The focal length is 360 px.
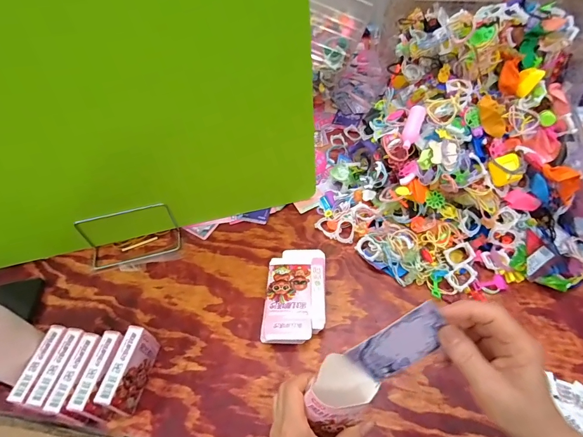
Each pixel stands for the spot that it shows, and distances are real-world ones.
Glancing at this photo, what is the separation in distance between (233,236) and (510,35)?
0.597 meters

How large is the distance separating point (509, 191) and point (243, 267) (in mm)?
455

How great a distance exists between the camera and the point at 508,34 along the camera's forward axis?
611 millimetres

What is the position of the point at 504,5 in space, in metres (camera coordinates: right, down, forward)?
(0.362, -0.361, 0.597)

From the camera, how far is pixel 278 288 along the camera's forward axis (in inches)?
21.16

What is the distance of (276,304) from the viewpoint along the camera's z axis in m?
0.520

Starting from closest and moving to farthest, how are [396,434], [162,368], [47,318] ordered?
[396,434], [162,368], [47,318]

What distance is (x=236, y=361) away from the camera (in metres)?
0.496

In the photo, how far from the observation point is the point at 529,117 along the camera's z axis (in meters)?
0.564

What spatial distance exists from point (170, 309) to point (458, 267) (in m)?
0.448

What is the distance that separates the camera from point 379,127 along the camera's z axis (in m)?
0.621

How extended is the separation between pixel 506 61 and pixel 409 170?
0.793ft

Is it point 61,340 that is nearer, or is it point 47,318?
point 61,340

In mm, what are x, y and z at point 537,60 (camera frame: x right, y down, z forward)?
(420, -270, 602)

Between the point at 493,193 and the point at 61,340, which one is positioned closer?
the point at 61,340

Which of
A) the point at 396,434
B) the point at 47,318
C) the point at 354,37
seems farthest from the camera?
the point at 354,37

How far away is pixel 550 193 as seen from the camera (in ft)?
1.836

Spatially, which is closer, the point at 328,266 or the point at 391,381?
the point at 391,381

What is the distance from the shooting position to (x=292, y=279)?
1.793 ft

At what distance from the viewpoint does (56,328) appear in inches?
18.62

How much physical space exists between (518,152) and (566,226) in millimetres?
145

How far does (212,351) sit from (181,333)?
0.059 meters

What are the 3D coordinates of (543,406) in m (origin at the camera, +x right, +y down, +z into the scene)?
(0.197, 0.146, 0.276)
